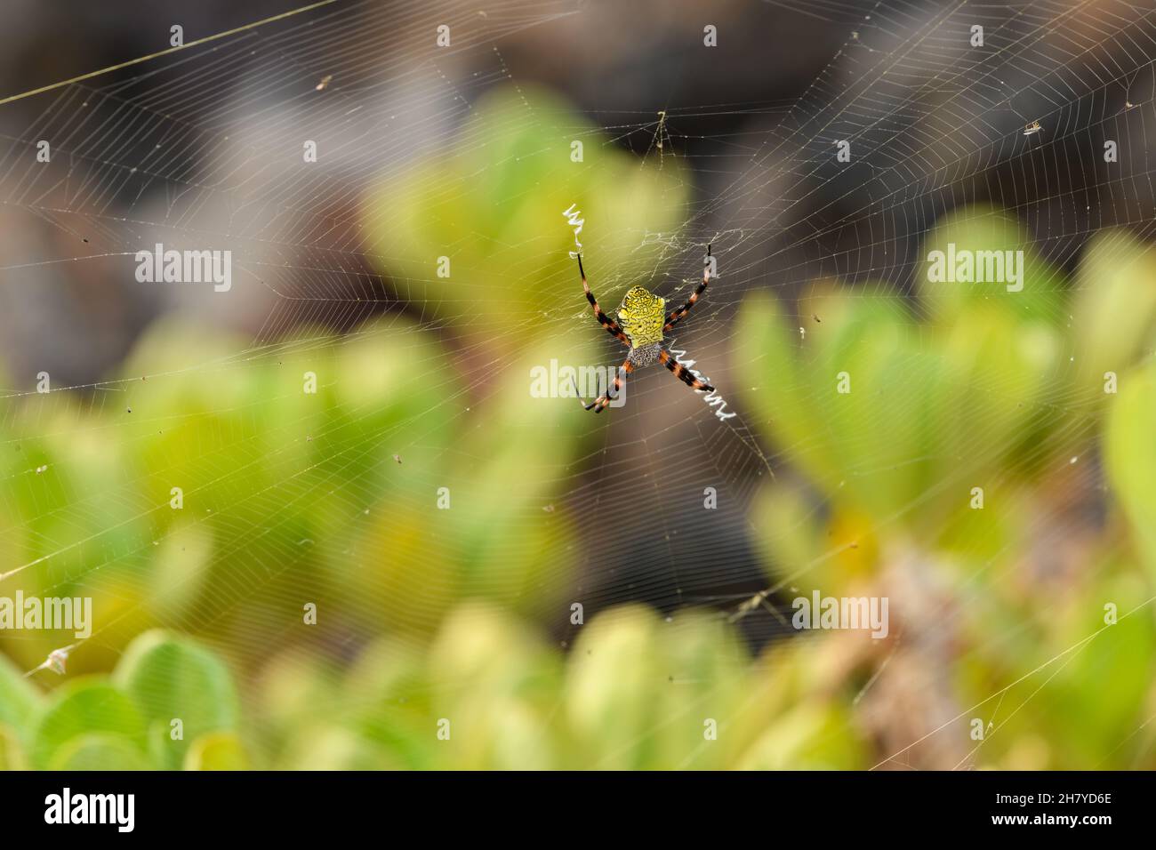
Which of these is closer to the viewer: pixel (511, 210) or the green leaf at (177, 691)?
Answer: Looks like the green leaf at (177, 691).
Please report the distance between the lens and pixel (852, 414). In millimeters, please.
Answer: The depth is 442 mm.
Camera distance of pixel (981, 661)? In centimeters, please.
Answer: 41.9 cm from the camera.
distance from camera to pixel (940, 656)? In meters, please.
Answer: Somewhere near 0.426 m.
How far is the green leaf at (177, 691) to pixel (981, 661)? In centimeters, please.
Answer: Somewhere around 28.6 cm.
